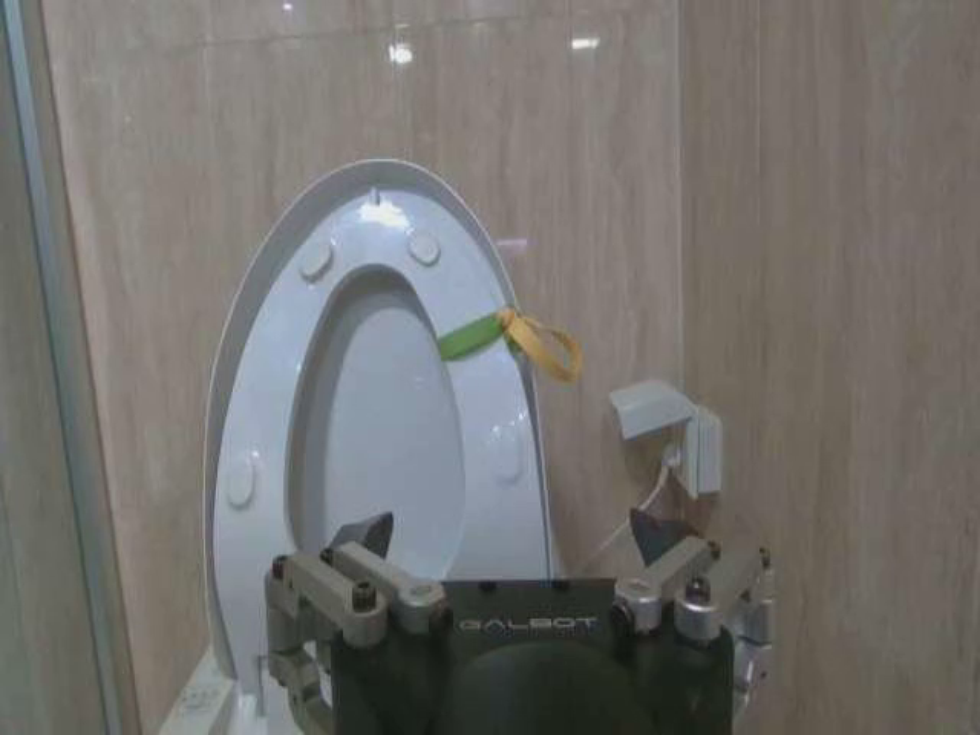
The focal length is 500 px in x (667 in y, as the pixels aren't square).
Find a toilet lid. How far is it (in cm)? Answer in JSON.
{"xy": [342, 421], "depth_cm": 62.1}
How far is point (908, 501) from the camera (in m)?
0.43
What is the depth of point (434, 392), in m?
0.62
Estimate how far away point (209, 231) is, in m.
0.87
